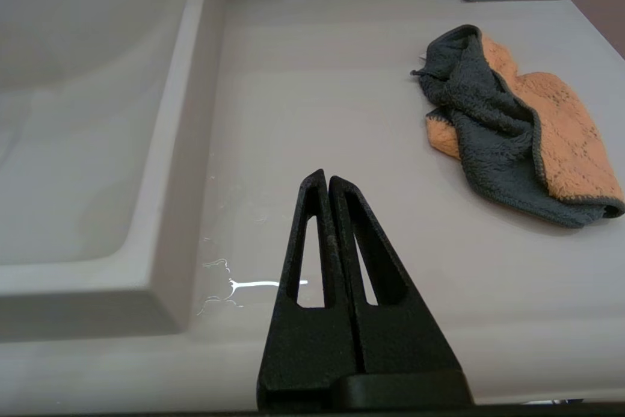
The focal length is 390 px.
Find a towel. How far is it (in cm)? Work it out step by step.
Pixel: (511, 124)
Endpoints: (432, 42), (597, 220)
Span in pixels = sqrt((597 - 432)^2 + (220 - 42)^2) = 243 px
Physical span ≈ 17.5 cm
Distance = focal length * physical span / span in pixels = 390 * 17.5 / 243 = 28.1 cm
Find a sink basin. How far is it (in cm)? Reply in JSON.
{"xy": [59, 62], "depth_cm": 38.7}
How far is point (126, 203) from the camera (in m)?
0.288
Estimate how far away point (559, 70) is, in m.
0.336
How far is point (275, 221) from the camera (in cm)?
25.7
